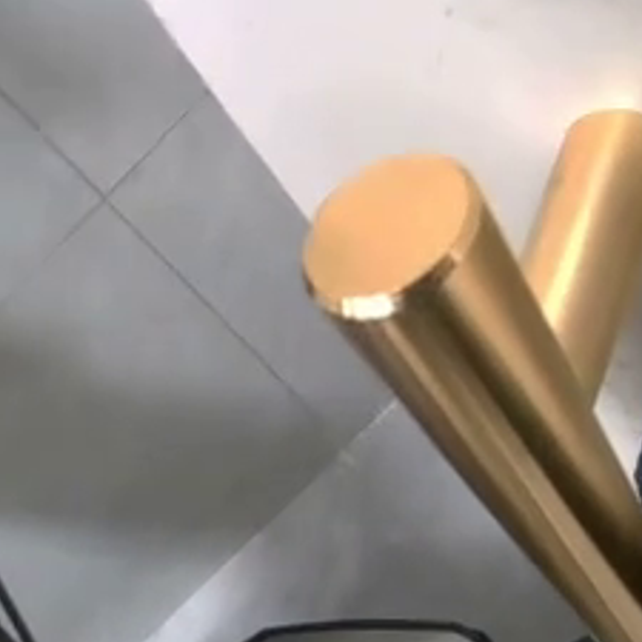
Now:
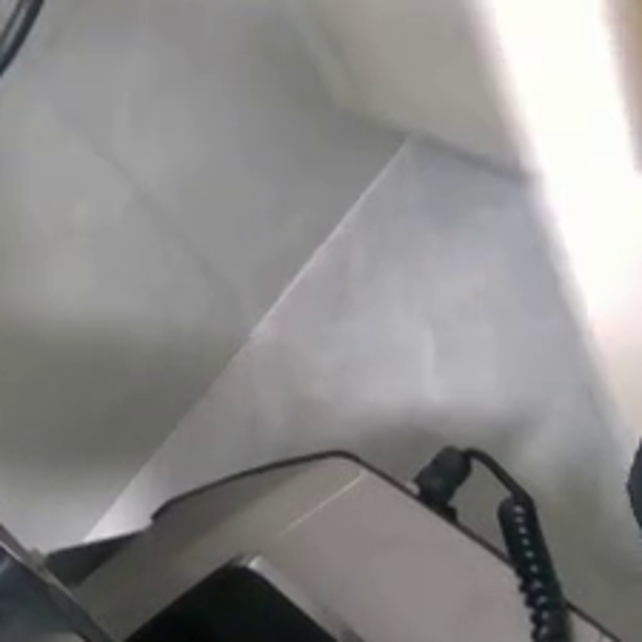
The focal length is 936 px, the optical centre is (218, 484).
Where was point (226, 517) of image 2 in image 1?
out of view
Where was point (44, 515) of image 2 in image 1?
[145, 584]
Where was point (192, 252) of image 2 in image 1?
[333, 335]
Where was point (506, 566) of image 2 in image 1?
out of view
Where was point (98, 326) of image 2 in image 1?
[222, 406]
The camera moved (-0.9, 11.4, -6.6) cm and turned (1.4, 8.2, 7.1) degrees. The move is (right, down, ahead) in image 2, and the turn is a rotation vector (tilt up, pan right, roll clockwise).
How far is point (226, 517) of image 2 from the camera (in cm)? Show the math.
In image 1: out of view, so can't triangulate
Depth by eye ≈ 69.1 cm
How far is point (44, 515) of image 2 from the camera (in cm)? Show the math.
In image 1: (145, 584)
Lens distortion: small
Corrected for the turn = (145, 584) rotated by (-1.4, -8.2, -7.1) degrees = (22, 626)
Shift in y = 626 - 515 = 111 px
Pixels from centre = 626 - 484 = 142 px
Depth = (focal length * move down - pixels from centre * move ahead) / shift = (936 * 11.4 - 142 * (-6.6)) / 111 = (10670.4 - (-937.2)) / 111 = 11607.6 / 111 = 104.6 cm
